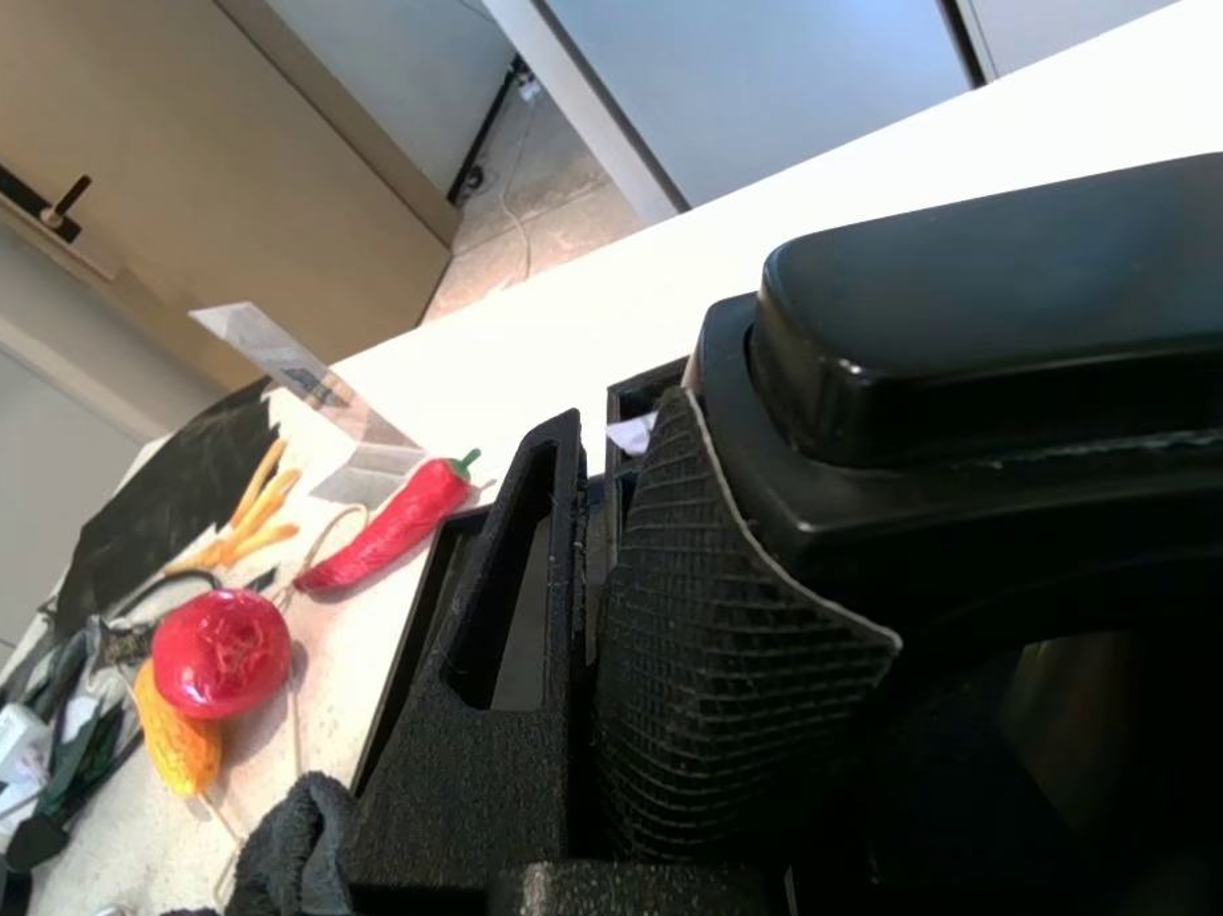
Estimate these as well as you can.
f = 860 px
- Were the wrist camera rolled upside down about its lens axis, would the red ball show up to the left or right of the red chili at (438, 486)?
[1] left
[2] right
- [2]
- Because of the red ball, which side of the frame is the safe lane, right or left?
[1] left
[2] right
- [2]
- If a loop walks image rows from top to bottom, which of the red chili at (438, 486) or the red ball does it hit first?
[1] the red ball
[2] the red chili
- [2]
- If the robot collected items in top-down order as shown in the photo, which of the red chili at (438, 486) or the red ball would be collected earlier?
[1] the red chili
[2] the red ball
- [1]
